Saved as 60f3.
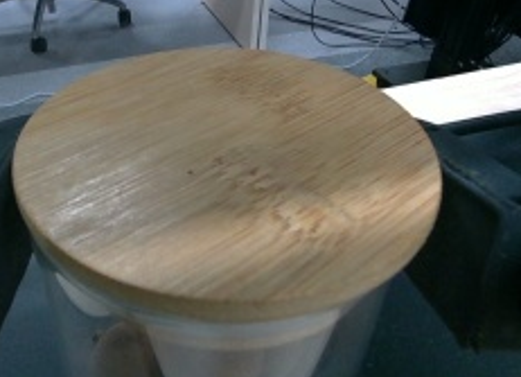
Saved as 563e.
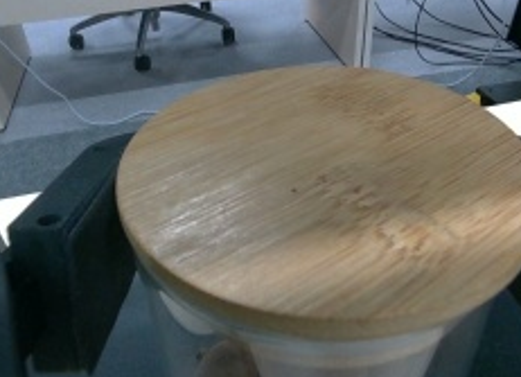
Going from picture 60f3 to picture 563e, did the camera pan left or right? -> left
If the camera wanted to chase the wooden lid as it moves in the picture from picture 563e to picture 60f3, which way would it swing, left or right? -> left
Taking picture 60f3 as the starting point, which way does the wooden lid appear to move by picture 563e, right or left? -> right
